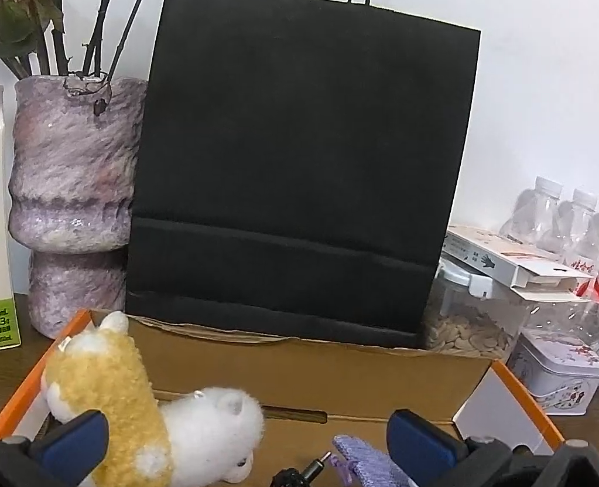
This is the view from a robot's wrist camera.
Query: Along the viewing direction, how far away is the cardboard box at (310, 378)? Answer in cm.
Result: About 31.4 cm.
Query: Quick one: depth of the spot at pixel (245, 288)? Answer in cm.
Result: It's roughly 35.4 cm from the lens.
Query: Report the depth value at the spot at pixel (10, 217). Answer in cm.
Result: About 31.0 cm.
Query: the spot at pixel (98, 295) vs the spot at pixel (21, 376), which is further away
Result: The spot at pixel (98, 295) lies farther out.
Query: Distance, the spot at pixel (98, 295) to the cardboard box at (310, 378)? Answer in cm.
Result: About 20.1 cm apart.
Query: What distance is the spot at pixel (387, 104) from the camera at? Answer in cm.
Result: 31.9 cm from the camera.
